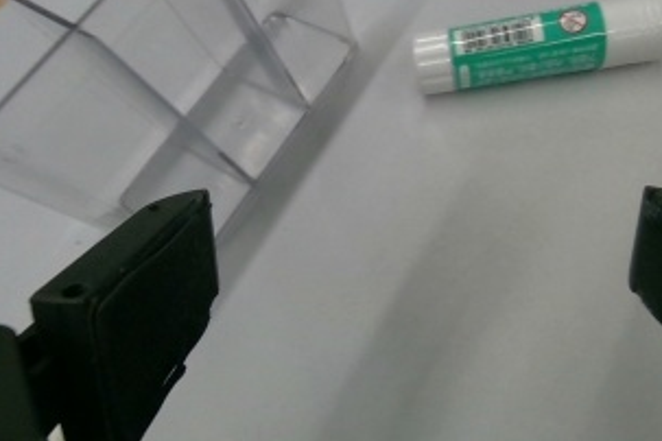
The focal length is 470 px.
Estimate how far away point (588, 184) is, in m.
0.173
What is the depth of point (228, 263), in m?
0.193
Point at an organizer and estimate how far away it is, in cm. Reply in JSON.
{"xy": [114, 110], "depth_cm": 13.1}
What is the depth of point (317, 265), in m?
0.184
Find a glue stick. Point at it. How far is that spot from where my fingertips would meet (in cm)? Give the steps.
Where the fingertips would meet: at (417, 208), depth ~ 11.2 cm
Glue stick: at (619, 31), depth ~ 17.1 cm
Forward = object depth - fingertip depth = 17.1 - 11.2 = 5.9 cm
Right of the fingertips ~ 7.9 cm
Down from the fingertips ~ -6.1 cm
Straight-line distance = sqrt(forward**2 + right**2 + down**2) = sqrt(5.9**2 + 7.9**2 + (-6.1)**2) = 11.6 cm
